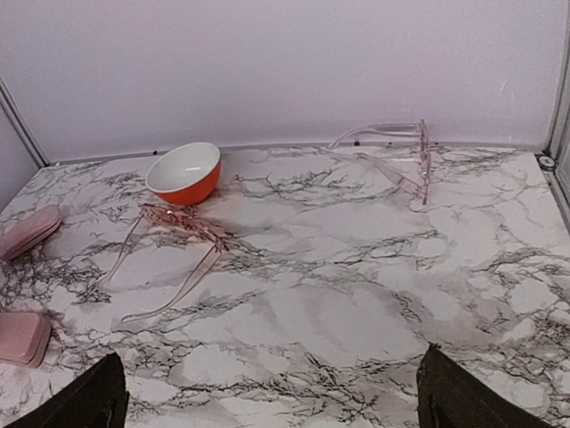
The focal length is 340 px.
Could you work out the distance between pixel x=378, y=319 and pixel x=401, y=53 in centimetres?
35.7 cm
Is pixel x=401, y=53 further back in the scene than pixel x=84, y=335? Answer yes or no.
Yes
Tell me the distance from the viewpoint to pixel x=181, y=347. [centimetres]
32.0 cm
Need depth of pixel x=378, y=319 from the camera. [centimetres]
30.4 cm
